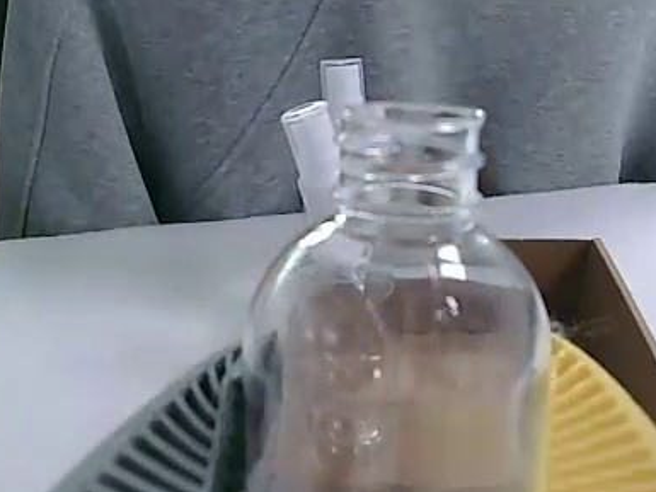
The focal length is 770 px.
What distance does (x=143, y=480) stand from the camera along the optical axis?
0.09m

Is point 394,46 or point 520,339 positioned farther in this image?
point 394,46

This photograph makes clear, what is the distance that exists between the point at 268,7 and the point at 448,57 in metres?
0.11

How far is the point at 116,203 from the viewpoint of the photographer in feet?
1.59

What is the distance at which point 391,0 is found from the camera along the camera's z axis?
0.42m

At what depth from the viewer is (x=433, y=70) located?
1.480ft

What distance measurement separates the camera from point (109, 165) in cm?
47.4

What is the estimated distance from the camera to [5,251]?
0.47 m

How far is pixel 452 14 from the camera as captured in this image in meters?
0.43

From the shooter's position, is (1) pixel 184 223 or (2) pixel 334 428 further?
(1) pixel 184 223

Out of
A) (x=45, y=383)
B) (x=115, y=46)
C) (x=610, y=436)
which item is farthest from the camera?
(x=115, y=46)

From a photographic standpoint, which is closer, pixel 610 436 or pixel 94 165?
pixel 610 436

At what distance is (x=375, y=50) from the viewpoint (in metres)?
0.43

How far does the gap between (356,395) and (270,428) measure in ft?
0.04

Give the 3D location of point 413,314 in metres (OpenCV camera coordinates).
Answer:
(0.011, 0.009, 0.098)

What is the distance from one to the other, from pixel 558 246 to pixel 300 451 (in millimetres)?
297

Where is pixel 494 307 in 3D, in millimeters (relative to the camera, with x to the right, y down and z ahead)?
(22, 8, 100)

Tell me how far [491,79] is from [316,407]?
0.39 m

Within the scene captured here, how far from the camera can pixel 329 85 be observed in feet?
1.05

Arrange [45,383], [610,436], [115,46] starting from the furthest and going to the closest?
1. [115,46]
2. [45,383]
3. [610,436]

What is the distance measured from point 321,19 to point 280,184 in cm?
11.0

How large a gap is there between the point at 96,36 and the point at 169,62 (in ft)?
0.14

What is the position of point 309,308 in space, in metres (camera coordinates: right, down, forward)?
(-0.002, 0.008, 0.102)
